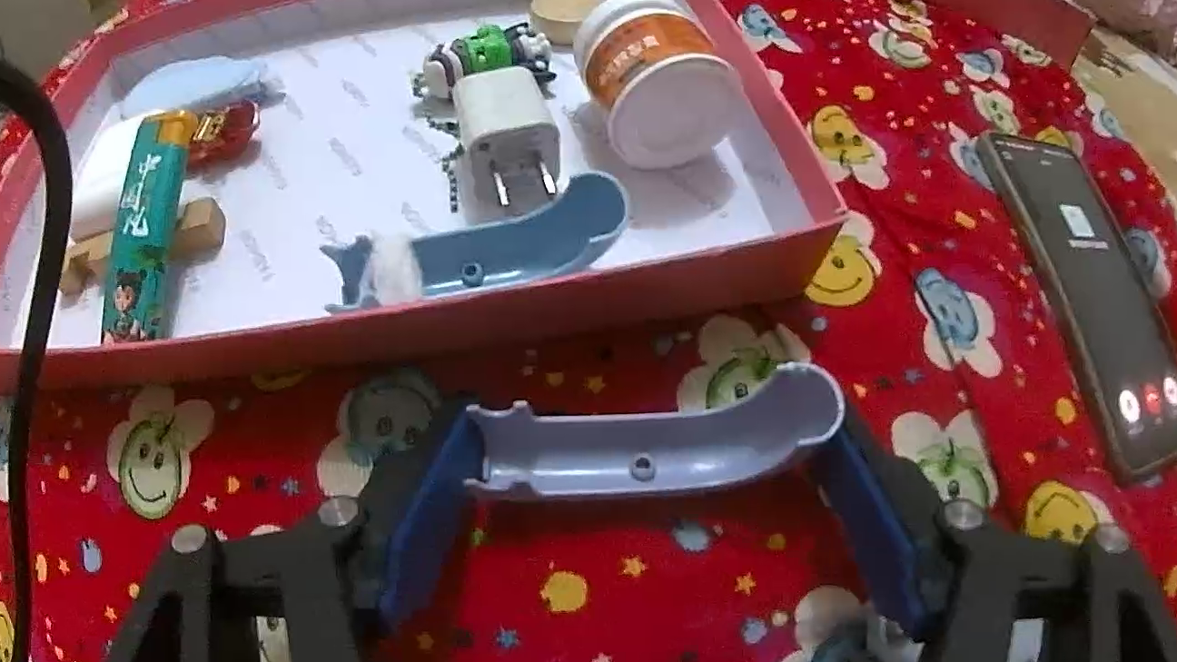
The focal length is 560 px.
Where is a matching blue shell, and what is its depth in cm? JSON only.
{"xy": [498, 253], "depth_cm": 13.5}
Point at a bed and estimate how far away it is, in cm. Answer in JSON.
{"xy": [579, 635], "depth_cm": 9.3}
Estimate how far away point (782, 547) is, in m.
0.108
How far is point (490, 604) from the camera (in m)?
0.094
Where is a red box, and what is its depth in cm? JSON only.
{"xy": [398, 353], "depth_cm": 11.5}
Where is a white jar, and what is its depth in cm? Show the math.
Location: (661, 81)
Edges: (597, 104), (715, 51)
Size in pixels = √((715 - 597)² + (104 - 51)²) = 129 px
Real size ≈ 3.5 cm
Depth = focal length × real size / size in pixels = 560 × 3.5 / 129 = 15.2 cm
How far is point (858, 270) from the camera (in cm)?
15.6
